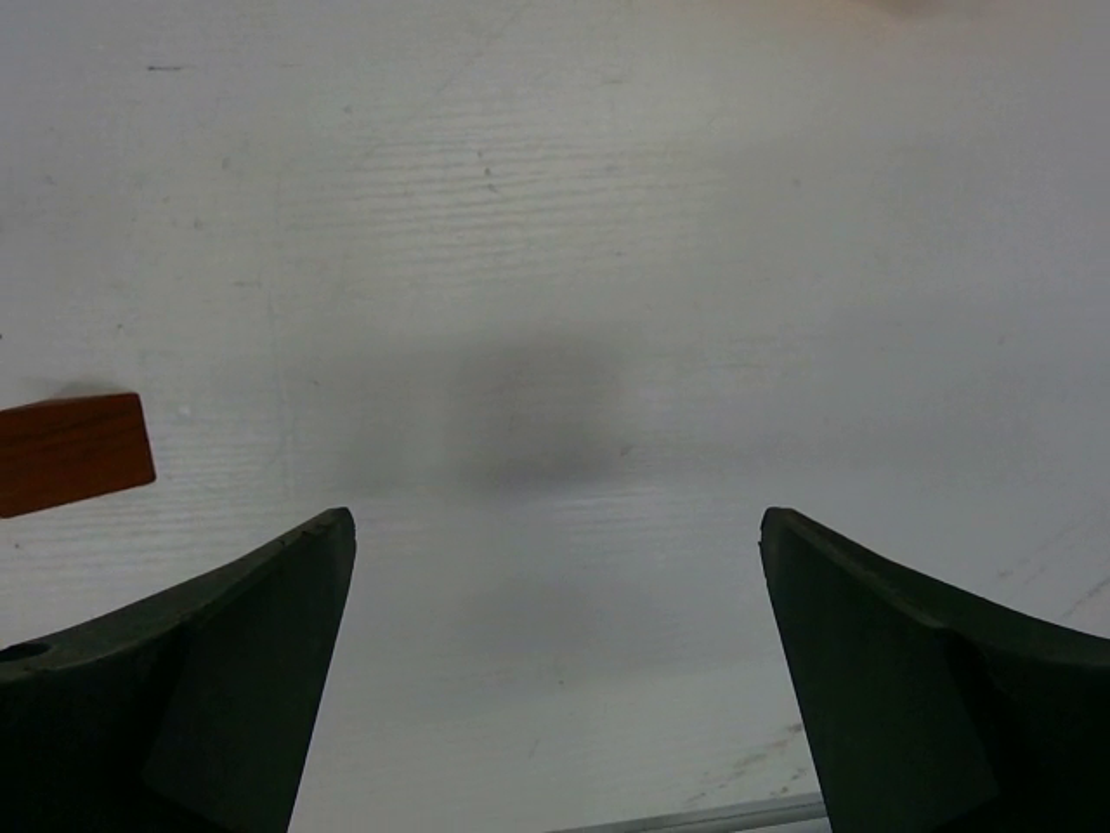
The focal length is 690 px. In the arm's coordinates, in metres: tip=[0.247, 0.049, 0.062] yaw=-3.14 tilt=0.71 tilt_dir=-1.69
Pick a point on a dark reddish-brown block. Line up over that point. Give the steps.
Dark reddish-brown block: at (66, 450)
Where the gripper would land: (542, 446)
Error right in the image ~ -0.138 m
Error up in the image ~ 0.003 m
Image right, in the arm's axes = (cos(yaw), sin(yaw)) = (cos(-3.14), sin(-3.14)) = (-1.000, -0.002)
Image up, in the arm's axes = (-sin(yaw), cos(yaw)) = (0.002, -1.000)
Move = error right * image right + error up * image up = -0.138 * (-1.000, -0.002) + 0.003 * (0.002, -1.000) = (0.138, -0.003) m
New position = tip + move = (0.247, 0.049) + (0.138, -0.003) = (0.385, 0.046) m
Distance to move = sqrt(0.138**2 + (-0.003)**2) = 0.138 m
Lined up already (within 0.02 m)? 0.138 >= 0.02, so no
